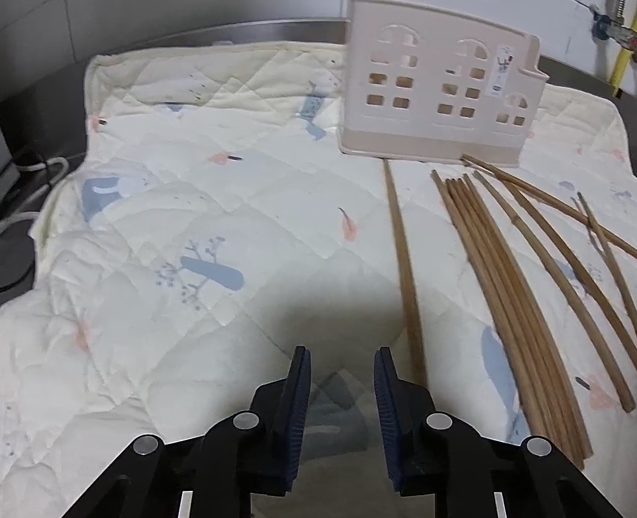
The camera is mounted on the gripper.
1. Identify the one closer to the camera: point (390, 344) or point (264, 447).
point (264, 447)
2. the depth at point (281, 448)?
approximately 6.6cm
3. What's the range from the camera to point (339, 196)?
approximately 25.2cm
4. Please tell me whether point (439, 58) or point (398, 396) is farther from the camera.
point (439, 58)
